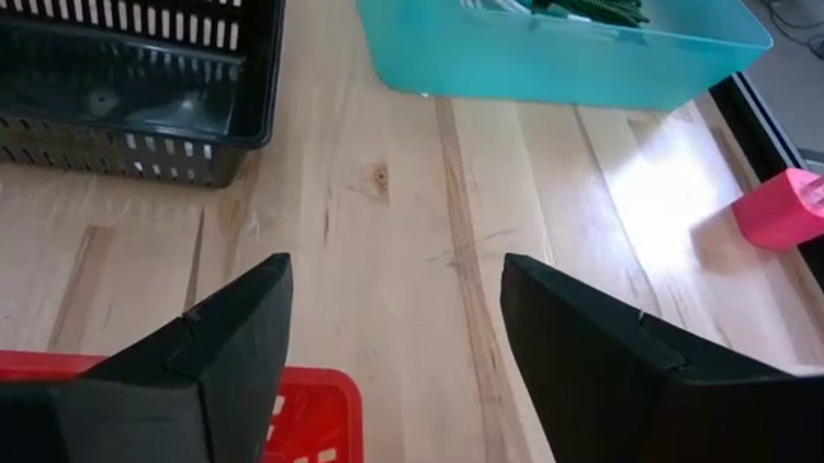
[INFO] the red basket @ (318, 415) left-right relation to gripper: left
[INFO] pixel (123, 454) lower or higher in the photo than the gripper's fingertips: lower
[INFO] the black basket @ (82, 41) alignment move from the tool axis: left: 0.151 m and up: 0.042 m
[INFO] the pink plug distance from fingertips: 0.293 m
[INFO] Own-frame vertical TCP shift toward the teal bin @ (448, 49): up
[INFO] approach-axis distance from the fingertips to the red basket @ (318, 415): 0.018 m
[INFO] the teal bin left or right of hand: right
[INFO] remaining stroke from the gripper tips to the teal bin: 0.184 m
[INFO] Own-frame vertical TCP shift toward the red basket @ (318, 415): down
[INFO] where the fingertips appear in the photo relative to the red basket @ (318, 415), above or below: above
